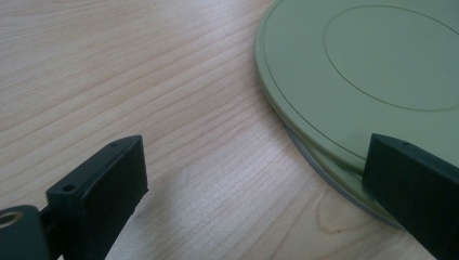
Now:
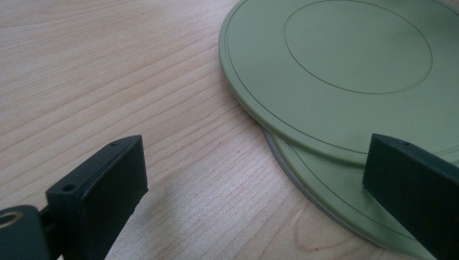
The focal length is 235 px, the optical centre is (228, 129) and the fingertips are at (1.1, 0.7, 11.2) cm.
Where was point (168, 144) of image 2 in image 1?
[188, 131]
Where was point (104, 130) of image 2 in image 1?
[123, 117]
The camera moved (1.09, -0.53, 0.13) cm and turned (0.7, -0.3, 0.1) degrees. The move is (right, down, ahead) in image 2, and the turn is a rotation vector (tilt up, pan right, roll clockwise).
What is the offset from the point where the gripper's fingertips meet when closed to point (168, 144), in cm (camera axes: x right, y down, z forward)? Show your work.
Same point in image 1: (188, 131)
Lens distortion: small
With the camera's turn undone = (188, 131) rotated by (-0.7, 0.3, -0.1) degrees = (189, 134)
Disparity in x = 189 − 168 = 21 px
Pixels from centre = 189 − 228 = -39 px
Depth = (focal length × move right − pixels from centre × move ahead) / disparity = (235 × 1.09 − (-39) × 0.13) / 21 = (256.15 − (-5.07)) / 21 = 261.22 / 21 = 12.4 cm
Right of the camera = (x − centre x) × depth / focal length = (168 − 228) × 12.4 / 235 = -3.2 cm
Down from the camera = (y − centre y) × depth / focal length = (144 − 129) × 12.4 / 235 = 0.8 cm
From the fingertips = (right, down, depth) − fingertips = (-3.2, 0.8, 12.4) − (1.1, 0.7, 11.2) = (-4.3, 0.1, 1.2) cm
Between the fingers? maybe
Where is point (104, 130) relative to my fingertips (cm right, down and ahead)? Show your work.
Same point in image 1: (123, 117)
Lens distortion: small
With the camera's turn undone = (123, 117) rotated by (-0.7, 0.3, -0.1) degrees = (125, 120)
Disparity in x = 125 − 104 = 21 px
Pixels from centre = 125 − 228 = -103 px
Depth = (focal length × move right − pixels from centre × move ahead) / disparity = (235 × 1.09 − (-103) × 0.13) / 21 = (256.15 − (-13.39)) / 21 = 269.54 / 21 = 12.8 cm
Right of the camera = (x − centre x) × depth / focal length = (104 − 228) × 12.8 / 235 = -6.8 cm
Down from the camera = (y − centre y) × depth / focal length = (130 − 129) × 12.8 / 235 = 0.1 cm
From the fingertips = (right, down, depth) − fingertips = (-6.8, 0.1, 12.8) − (1.1, 0.7, 11.2) = (-7.9, -0.6, 1.6) cm
Between the fingers? no
